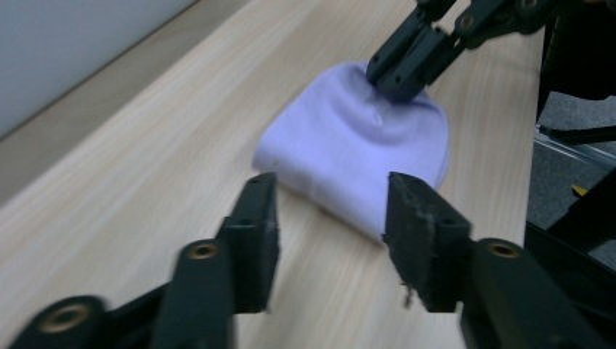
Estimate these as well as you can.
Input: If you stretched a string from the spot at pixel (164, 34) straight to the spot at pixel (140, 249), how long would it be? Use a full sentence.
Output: The actual distance between the spot at pixel (164, 34) and the spot at pixel (140, 249) is close to 15.3 cm.
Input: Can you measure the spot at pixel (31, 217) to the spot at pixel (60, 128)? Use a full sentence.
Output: Going straight from the spot at pixel (31, 217) to the spot at pixel (60, 128) covers 5.1 cm.
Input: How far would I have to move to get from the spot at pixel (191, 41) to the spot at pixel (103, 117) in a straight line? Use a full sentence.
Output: The spot at pixel (103, 117) lies at a distance from the spot at pixel (191, 41) of about 8.1 cm.
